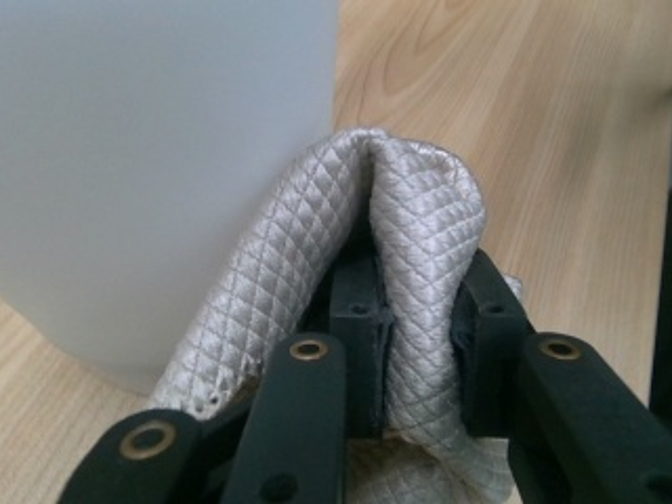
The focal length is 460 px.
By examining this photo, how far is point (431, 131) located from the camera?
0.672 ft

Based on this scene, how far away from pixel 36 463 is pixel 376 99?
0.184m

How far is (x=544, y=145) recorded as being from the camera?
0.206 meters

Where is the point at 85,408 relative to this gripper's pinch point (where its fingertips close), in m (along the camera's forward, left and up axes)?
(0.021, 0.087, -0.037)

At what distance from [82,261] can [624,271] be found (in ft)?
0.597

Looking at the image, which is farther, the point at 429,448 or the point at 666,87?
the point at 666,87

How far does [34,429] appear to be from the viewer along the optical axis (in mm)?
130

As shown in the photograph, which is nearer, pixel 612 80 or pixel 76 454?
pixel 76 454

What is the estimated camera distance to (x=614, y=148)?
210 mm

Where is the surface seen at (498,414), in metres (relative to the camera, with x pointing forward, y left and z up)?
(0.074, -0.027, -0.027)

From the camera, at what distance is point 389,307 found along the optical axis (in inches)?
3.19

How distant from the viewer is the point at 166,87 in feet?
0.220

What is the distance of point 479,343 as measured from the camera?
0.237 ft

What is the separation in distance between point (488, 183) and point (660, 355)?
0.111m

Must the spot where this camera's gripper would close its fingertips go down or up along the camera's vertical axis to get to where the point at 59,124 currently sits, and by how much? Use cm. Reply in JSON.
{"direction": "up", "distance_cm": 2.5}

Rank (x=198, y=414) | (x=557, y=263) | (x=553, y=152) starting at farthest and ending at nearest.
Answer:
1. (x=553, y=152)
2. (x=557, y=263)
3. (x=198, y=414)

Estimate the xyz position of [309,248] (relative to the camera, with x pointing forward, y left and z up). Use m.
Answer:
(0.083, 0.005, 0.001)

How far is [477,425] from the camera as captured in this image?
0.075m

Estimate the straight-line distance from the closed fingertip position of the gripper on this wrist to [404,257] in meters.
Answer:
0.033

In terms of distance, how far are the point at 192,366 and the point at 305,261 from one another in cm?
2.6

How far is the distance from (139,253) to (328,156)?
0.133ft

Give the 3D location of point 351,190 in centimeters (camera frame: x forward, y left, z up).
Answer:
(8.7, -0.3, 1.2)

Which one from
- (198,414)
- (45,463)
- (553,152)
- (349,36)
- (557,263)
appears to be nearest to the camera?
(198,414)

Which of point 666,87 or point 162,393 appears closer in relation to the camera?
point 162,393

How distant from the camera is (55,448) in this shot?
5.02 inches

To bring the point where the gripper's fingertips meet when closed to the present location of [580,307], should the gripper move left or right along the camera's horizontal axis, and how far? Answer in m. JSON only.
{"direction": "right", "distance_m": 0.074}

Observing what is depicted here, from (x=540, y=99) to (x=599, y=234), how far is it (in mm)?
82
